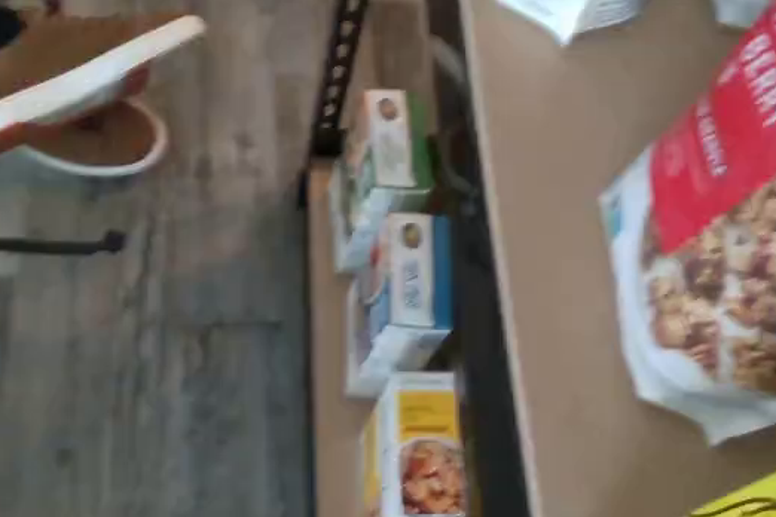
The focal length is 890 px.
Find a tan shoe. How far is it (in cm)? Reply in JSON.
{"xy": [69, 67], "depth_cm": 105.5}
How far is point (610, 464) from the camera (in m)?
0.34
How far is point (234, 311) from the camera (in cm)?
114.1
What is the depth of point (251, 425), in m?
1.07
